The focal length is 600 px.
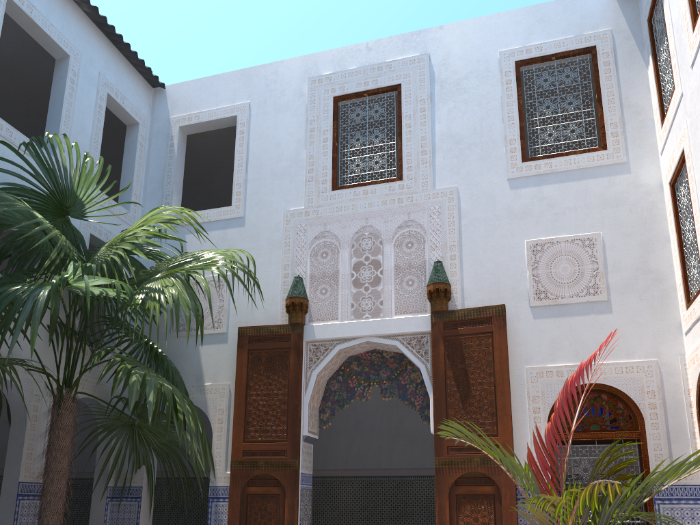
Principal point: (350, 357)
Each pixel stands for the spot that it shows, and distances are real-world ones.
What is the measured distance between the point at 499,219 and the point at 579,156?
0.78m

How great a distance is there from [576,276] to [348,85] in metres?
2.76

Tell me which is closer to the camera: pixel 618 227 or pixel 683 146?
pixel 683 146

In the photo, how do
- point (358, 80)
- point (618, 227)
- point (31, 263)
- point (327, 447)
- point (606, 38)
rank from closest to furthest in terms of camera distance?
point (31, 263) < point (618, 227) < point (606, 38) < point (358, 80) < point (327, 447)

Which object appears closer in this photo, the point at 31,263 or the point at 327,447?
the point at 31,263

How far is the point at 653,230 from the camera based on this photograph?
14.6 feet

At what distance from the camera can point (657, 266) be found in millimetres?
4382

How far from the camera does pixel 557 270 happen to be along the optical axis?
4583 mm

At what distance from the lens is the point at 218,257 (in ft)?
13.3

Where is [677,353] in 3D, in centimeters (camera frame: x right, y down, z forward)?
(230, -3, 420)

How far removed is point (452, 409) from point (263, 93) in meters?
3.62

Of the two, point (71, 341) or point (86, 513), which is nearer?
point (71, 341)

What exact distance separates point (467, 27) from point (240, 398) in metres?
3.84

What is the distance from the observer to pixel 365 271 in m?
5.05

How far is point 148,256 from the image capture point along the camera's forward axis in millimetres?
4801

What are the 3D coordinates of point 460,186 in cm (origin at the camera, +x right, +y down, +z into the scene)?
(92, -142, 499)

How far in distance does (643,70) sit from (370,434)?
4766 mm

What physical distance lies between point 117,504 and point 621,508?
160 inches

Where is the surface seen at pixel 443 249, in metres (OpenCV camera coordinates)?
(0.77, -0.88, 4.89)

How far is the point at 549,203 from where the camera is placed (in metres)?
4.73

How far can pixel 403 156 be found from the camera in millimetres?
5203

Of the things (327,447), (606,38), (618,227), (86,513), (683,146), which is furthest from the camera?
(86,513)

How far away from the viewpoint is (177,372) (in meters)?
4.63
